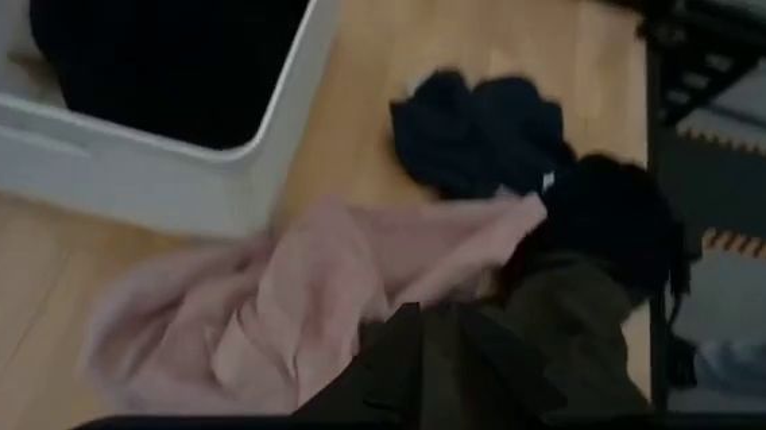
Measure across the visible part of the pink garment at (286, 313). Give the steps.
True span: about 39.4 cm
Endpoints: (96, 378), (523, 234)
Span in pixels = sqrt((523 - 96)^2 + (378 - 234)^2) = 451 px
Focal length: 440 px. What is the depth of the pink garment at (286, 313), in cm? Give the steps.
Depth = focal length * true span / span in pixels = 440 * 39.4 / 451 = 38.4 cm
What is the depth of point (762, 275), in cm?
185.4
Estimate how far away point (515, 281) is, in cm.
46.2
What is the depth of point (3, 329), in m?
0.375
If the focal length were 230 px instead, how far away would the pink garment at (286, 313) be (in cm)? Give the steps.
Depth = focal length * true span / span in pixels = 230 * 39.4 / 451 = 20.1 cm
